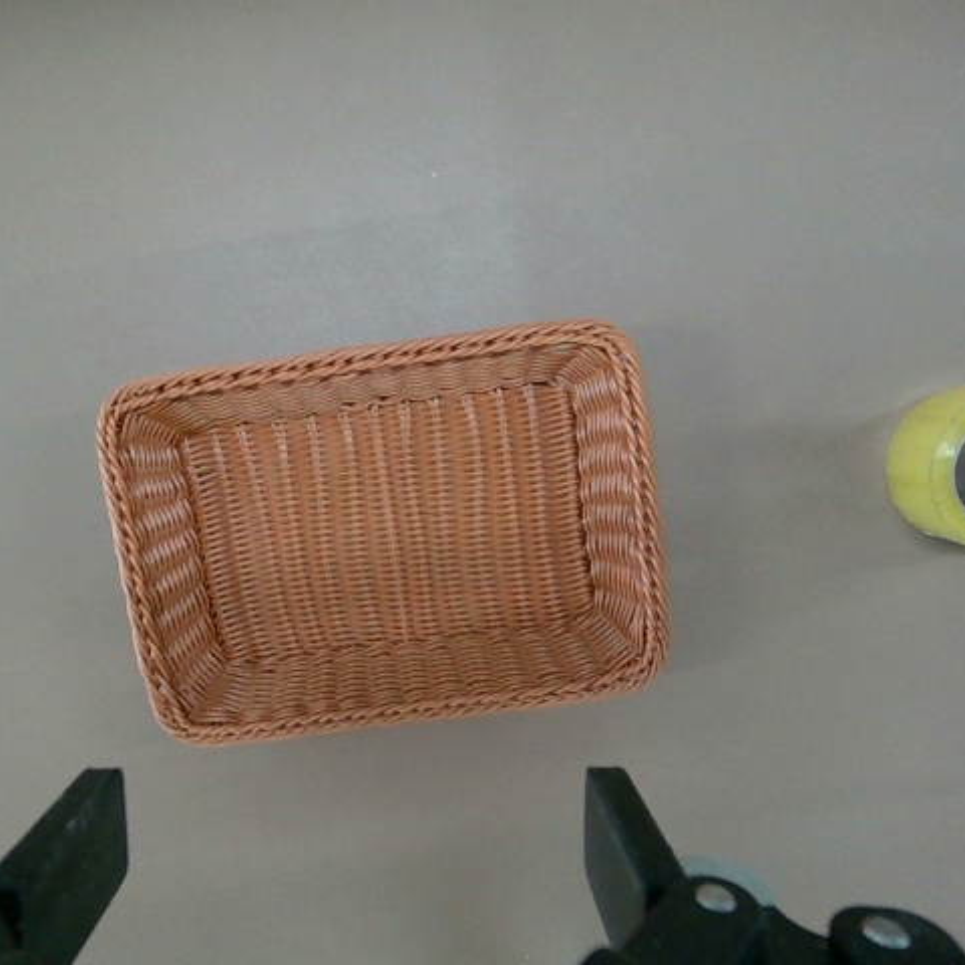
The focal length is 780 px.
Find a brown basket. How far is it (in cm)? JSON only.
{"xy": [407, 531], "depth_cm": 55.6}
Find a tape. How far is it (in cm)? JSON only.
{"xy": [929, 441], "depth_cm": 51.9}
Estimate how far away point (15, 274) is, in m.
0.54
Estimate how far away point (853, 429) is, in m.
0.55
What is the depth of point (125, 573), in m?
0.49
